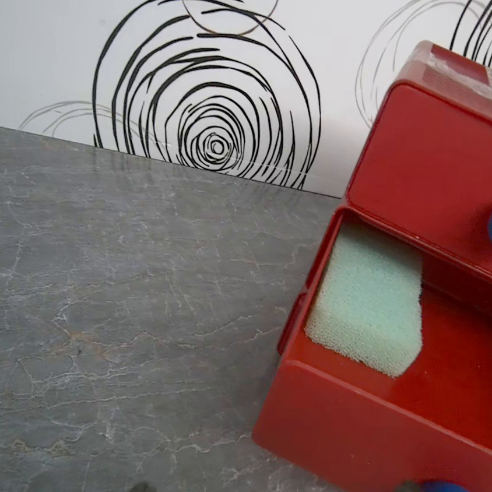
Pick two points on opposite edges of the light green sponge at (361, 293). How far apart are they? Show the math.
True span ~ 7.0 cm
Edge pixels: (323, 276), (420, 320)
Span in pixels = sqrt((420 - 323)**2 + (320 - 276)**2) = 107 px
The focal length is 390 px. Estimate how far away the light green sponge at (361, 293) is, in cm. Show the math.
Depth = focal length * true span / span in pixels = 390 * 7.0 / 107 = 25.5 cm
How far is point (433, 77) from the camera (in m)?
0.228
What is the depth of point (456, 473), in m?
0.169
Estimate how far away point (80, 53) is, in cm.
47.3
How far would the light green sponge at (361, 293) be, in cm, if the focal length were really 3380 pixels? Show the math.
Depth = focal length * true span / span in pixels = 3380 * 7.0 / 107 = 221.1 cm
